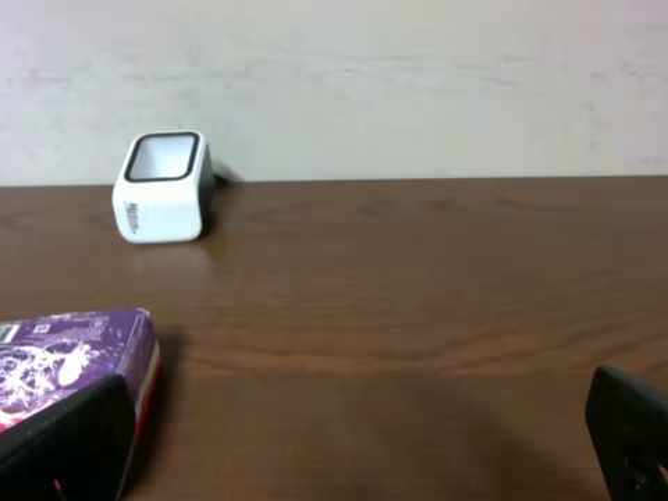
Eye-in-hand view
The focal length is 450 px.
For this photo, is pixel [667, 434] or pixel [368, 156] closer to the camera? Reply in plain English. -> Pixel [667, 434] is the nearer one.
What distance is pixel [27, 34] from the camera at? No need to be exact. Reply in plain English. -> Roughly 21 inches from the viewpoint.
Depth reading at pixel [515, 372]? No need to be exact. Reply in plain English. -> The depth is 12 inches.
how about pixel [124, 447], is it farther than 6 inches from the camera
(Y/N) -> N
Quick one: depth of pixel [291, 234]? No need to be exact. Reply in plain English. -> Looks like 19 inches.
